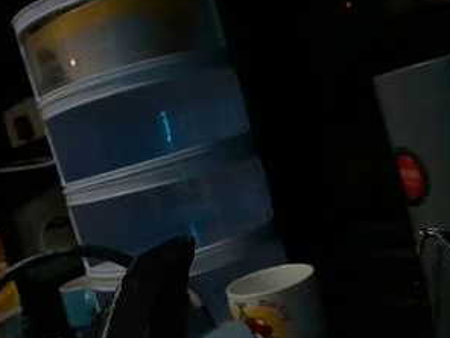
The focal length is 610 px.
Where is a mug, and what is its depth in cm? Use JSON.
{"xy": [277, 300], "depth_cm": 53.8}
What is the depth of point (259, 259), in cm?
65.6
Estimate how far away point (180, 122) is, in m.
0.634
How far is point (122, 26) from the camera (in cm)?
60.4
